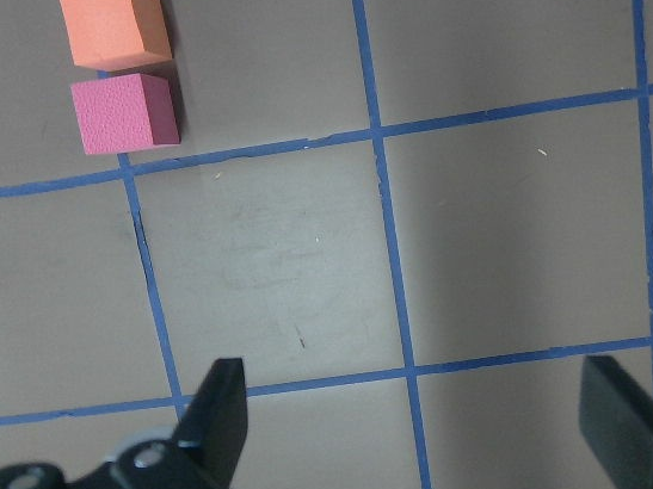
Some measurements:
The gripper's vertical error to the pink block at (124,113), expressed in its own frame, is 6.9 cm up.
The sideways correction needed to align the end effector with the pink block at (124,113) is 22.3 cm to the left.
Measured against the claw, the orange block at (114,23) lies left.
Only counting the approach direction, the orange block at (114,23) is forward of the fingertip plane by 32.2 cm.
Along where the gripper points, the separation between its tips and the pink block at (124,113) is 31.7 cm.
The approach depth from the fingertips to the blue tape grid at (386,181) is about 37.1 cm.
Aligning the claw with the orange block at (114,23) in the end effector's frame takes 22.8 cm to the left and 14.1 cm up.
